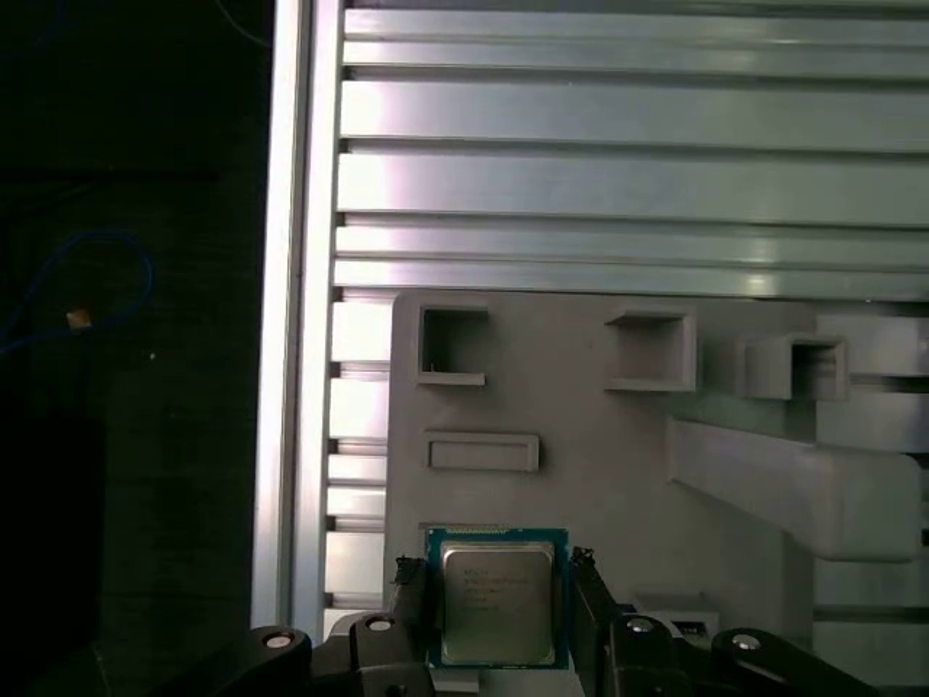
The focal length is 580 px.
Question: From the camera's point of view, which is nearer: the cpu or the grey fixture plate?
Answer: the cpu

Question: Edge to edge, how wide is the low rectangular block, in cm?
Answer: ~2 cm

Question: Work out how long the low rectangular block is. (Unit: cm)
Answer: ~5 cm

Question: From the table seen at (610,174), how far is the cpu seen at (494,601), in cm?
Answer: ~23 cm

